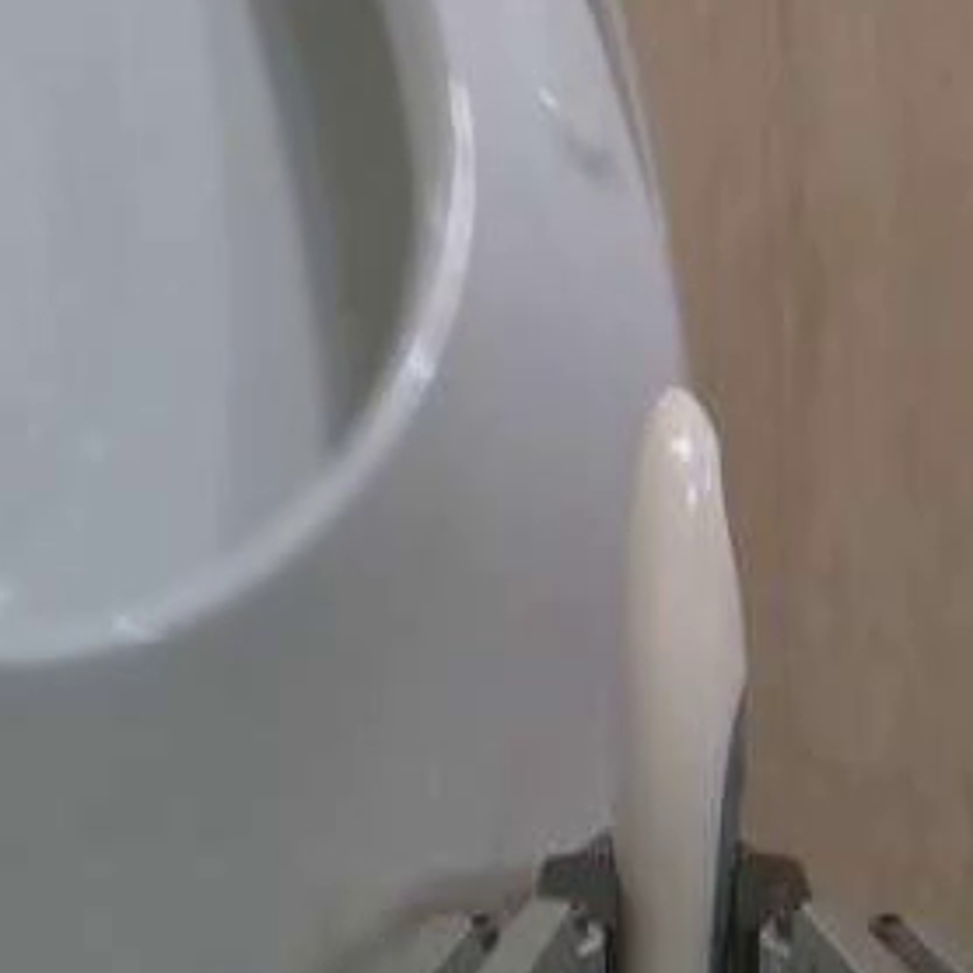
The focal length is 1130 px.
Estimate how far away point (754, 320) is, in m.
0.674
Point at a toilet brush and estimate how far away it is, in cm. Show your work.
Pixel: (673, 694)
Endpoints: (625, 701), (744, 706)
Size in the image = √((744 - 625)² + (706 - 701)²) = 119 px
True size ≈ 1.9 cm
Distance from the camera = focal length · true size / size in the image = 1130 · 1.9 / 119 = 18.0 cm
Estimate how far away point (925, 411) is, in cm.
60.2
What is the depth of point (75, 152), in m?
0.272
